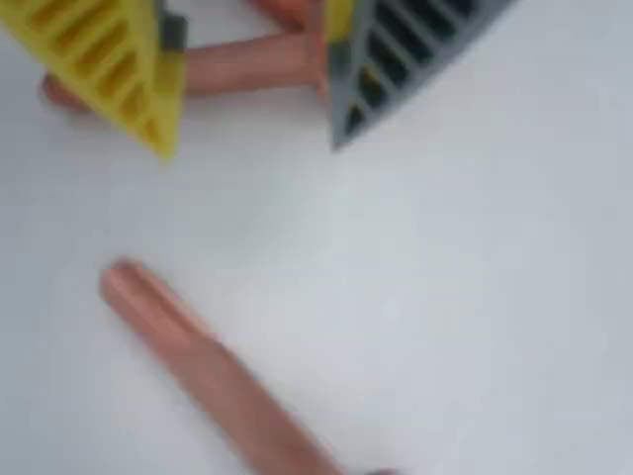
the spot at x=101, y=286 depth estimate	6 in.
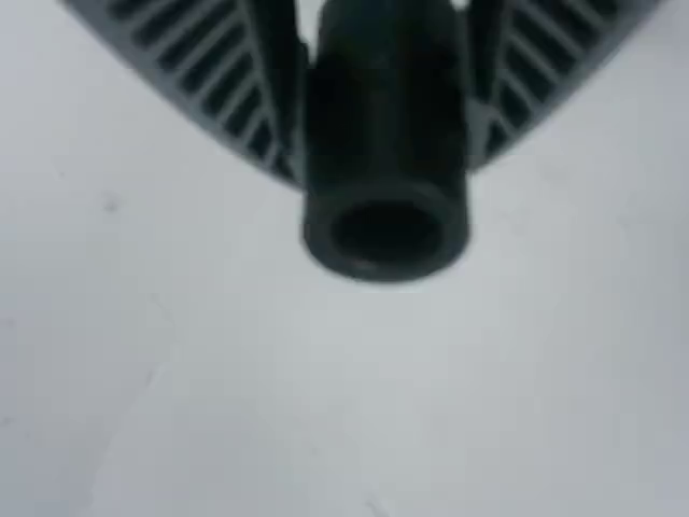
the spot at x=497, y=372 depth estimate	10 in.
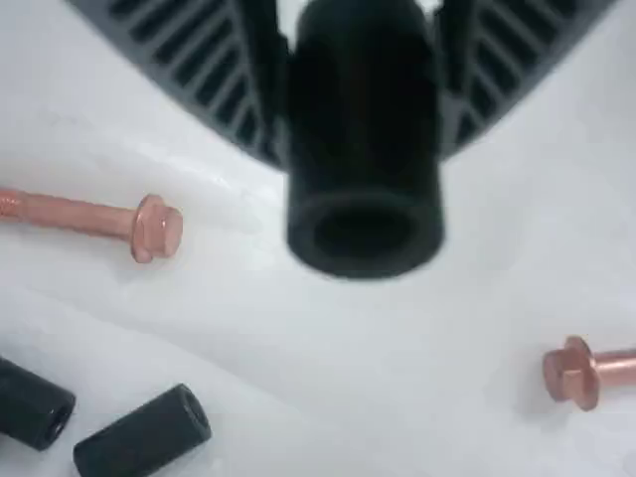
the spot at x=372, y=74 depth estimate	3 in.
